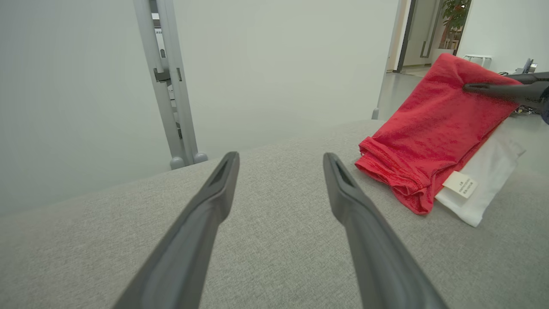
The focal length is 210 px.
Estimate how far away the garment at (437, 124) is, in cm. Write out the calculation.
Physical size: about 19.5 cm
Endpoints: (388, 184), (485, 68)
Size in pixels = sqrt((485 - 388)^2 + (184 - 68)^2) = 151 px
Distance from the camera = focal length * physical size / size in pixels = 210 * 19.5 / 151 = 27.1 cm
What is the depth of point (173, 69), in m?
0.563
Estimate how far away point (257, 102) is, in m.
0.734
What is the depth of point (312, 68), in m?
0.805
